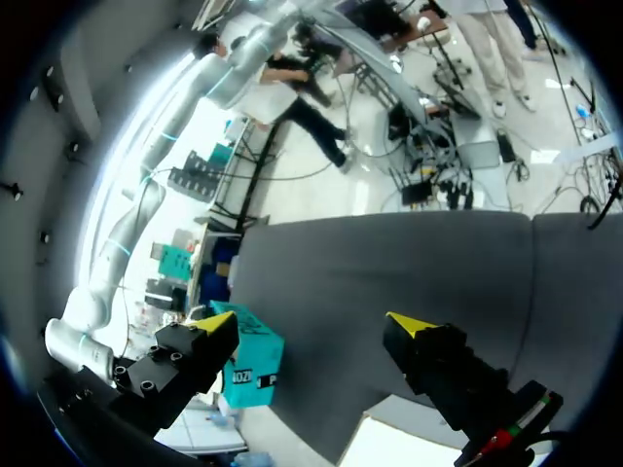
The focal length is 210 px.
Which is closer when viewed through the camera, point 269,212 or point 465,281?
point 465,281

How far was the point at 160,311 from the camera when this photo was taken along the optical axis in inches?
94.63

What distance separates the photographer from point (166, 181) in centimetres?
226.5

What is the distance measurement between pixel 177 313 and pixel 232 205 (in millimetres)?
1909

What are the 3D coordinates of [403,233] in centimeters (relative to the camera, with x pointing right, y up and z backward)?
(19.7, 1.0, -41.2)

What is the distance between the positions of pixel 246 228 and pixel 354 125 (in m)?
2.118

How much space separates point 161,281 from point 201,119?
8.455ft

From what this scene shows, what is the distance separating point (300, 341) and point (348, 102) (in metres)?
2.620

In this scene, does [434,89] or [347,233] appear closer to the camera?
[347,233]

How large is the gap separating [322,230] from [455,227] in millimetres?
380

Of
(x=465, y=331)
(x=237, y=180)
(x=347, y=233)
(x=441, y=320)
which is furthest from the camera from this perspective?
(x=237, y=180)

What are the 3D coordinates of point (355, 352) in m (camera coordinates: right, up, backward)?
(0.099, -0.258, -0.405)

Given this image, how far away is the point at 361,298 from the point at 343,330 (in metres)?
0.092

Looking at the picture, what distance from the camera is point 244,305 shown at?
87.6 centimetres

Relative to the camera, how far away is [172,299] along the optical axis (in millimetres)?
2145

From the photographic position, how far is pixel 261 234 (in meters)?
0.945

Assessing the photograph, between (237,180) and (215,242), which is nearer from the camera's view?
(215,242)

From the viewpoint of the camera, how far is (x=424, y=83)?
131.5 centimetres

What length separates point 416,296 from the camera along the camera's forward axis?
350mm

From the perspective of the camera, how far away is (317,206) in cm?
200.1

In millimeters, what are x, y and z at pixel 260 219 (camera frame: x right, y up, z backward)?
(-747, 276, -2909)

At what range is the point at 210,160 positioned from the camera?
255.7cm

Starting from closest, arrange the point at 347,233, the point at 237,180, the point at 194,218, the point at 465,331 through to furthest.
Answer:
the point at 465,331
the point at 347,233
the point at 194,218
the point at 237,180
